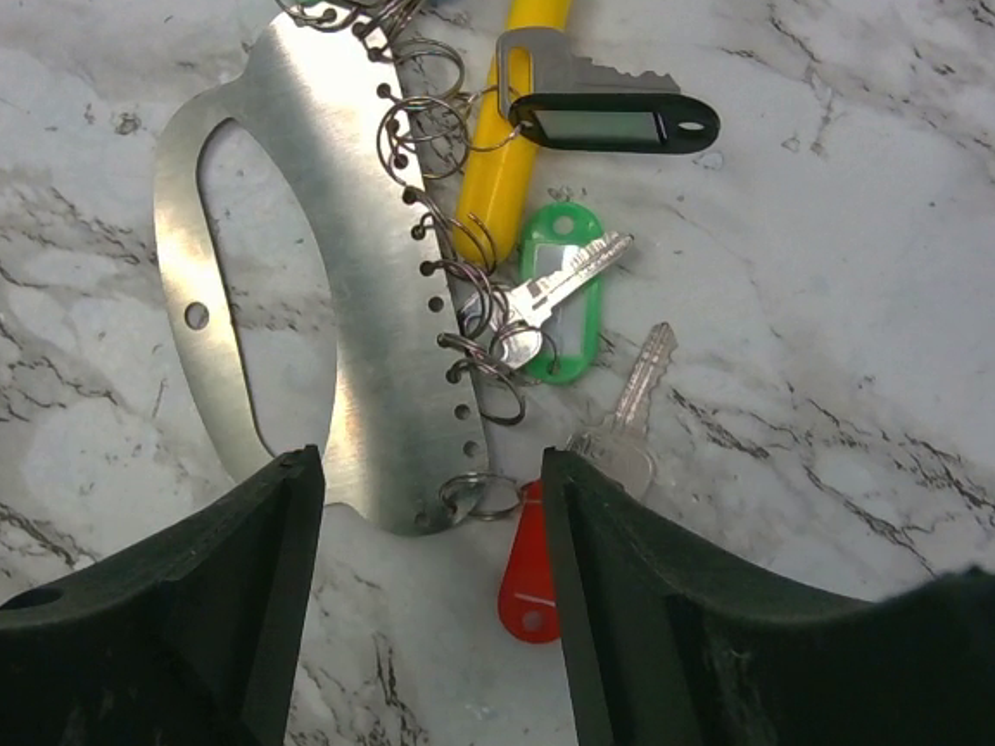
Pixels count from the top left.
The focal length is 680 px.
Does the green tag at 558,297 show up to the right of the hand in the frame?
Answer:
Yes
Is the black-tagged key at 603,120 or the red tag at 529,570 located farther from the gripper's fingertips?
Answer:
The black-tagged key
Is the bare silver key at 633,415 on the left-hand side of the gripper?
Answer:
No
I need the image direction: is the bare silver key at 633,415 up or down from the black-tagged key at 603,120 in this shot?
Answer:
Down
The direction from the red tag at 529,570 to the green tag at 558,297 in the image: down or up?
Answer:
Up
